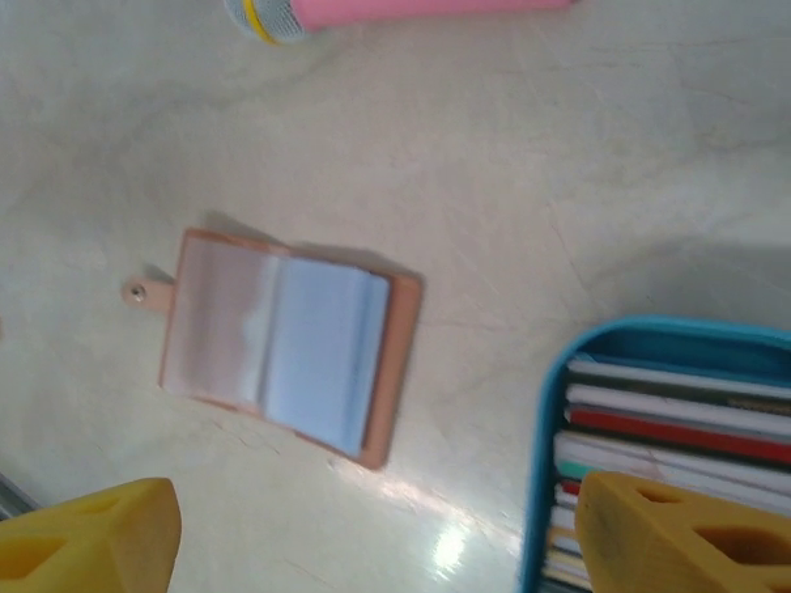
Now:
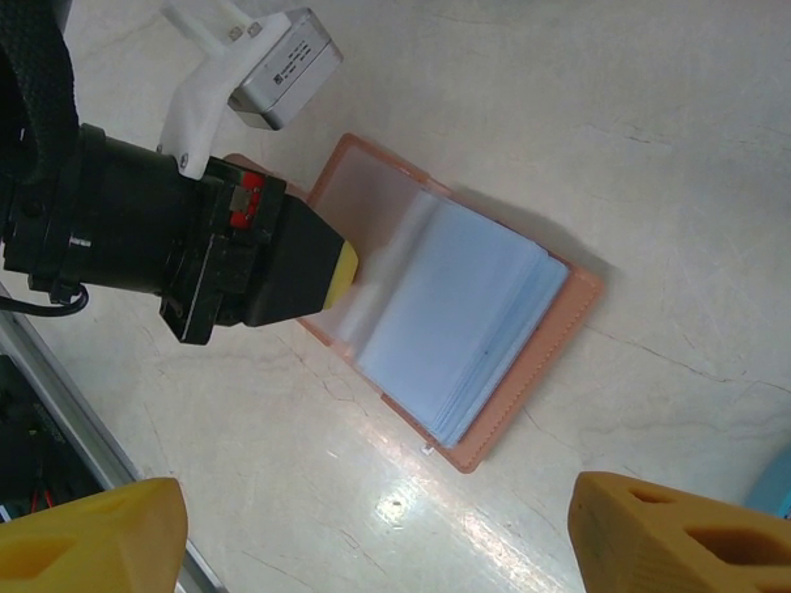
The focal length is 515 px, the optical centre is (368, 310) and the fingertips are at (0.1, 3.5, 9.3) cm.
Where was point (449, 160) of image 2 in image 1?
[278, 225]
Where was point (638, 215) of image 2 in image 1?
[416, 221]
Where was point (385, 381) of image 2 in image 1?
[293, 421]
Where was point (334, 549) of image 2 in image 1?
[288, 582]
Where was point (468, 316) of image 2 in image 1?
[331, 344]
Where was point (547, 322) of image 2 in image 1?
[390, 328]
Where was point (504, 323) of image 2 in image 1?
[357, 341]
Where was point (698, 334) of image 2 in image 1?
[485, 299]
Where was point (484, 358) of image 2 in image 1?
[356, 373]
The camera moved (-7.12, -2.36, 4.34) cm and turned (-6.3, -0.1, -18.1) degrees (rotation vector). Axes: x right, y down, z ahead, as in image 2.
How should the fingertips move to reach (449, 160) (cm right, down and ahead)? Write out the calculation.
In image 1: (278, 225)
Lens distortion: small
Corrected for the turn = (278, 225) rotated by (6.3, 0.1, 18.1) degrees = (317, 142)
Disparity in x = 317 − 449 = -132 px
Pixels from centre = 317 − 368 = -51 px
Depth = (focal length × move right − pixels from centre × move ahead) ÷ disparity = (515 × (-7.12) − (-51) × 4.34) ÷ (-132) = (-3666.8 − (-221.34)) ÷ (-132) = -3445.46 ÷ (-132) = 26.1 cm
Right of the camera = (x − centre x) × depth ÷ focal length = (449 − 368) × 26.1 ÷ 515 = 4.1 cm
Down from the camera = (y − centre y) × depth ÷ focal length = (160 − 310) × 26.1 ÷ 515 = -7.6 cm
Offset = (right, down, depth) − fingertips = (4.1, -7.6, 26.1) − (0.1, 3.5, 9.3) = (4.0, -11.1, 16.8) cm
Would closing now pinch that exact spot? no
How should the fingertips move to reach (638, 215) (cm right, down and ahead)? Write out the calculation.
In image 1: (416, 221)
Lens distortion: small
Corrected for the turn = (416, 221) rotated by (6.3, 0.1, 18.1) degrees = (453, 182)
Disparity in x = 453 − 638 = -185 px
Pixels from centre = 453 − 368 = 85 px
Depth = (focal length × move right − pixels from centre × move ahead) ÷ disparity = (515 × (-7.12) − 85 × 4.34) ÷ (-185) = (-3666.8 − 368.9) ÷ (-185) = -4035.7 ÷ (-185) = 21.8 cm
Right of the camera ≈ 11.6 cm
Down from the camera ≈ -4.1 cm
Offset = (right, down, depth) − fingertips = (11.6, -4.1, 21.8) − (0.1, 3.5, 9.3) = (11.5, -7.6, 12.5) cm
Would closing now pinch that exact spot? no
